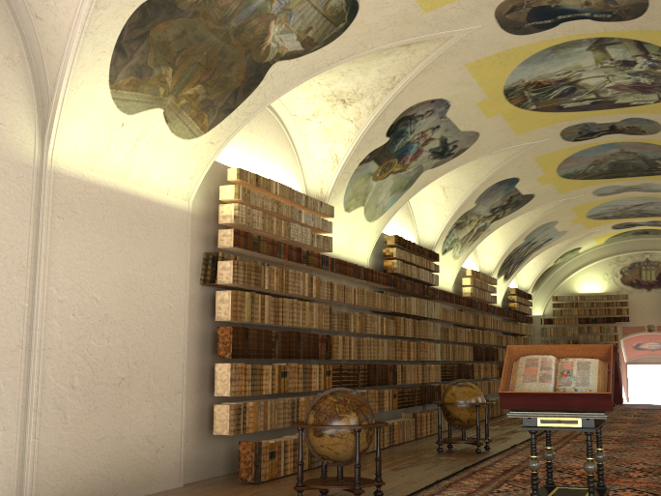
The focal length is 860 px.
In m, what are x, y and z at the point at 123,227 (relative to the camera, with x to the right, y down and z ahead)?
(-2.76, -0.27, 11.55)

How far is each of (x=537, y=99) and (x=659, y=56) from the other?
313 centimetres

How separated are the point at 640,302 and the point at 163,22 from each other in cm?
3281

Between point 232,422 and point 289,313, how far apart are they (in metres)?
2.58

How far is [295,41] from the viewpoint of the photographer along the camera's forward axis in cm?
1261

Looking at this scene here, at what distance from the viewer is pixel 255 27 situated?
11.8m

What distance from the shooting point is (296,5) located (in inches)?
466

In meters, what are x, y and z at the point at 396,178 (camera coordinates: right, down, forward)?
(1.49, -1.57, 19.24)

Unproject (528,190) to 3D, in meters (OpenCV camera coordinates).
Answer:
(6.03, -1.74, 25.89)

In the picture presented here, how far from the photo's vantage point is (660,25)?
46.4ft

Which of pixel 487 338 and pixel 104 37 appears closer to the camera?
pixel 104 37

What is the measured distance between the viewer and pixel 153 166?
39.6 feet

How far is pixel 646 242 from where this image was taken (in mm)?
38865

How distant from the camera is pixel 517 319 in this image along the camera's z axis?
3489 cm

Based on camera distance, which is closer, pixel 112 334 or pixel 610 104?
pixel 112 334

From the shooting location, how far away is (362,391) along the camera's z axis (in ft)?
60.5

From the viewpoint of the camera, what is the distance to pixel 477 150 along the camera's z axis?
20.6 m

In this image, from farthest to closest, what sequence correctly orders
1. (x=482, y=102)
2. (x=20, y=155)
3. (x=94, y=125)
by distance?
(x=482, y=102) > (x=94, y=125) > (x=20, y=155)

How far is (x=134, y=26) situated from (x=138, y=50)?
394 mm

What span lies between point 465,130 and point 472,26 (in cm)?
496

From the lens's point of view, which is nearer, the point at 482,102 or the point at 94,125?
the point at 94,125

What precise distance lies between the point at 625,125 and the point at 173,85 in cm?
1297

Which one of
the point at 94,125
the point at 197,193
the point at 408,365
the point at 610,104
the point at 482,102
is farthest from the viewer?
the point at 408,365
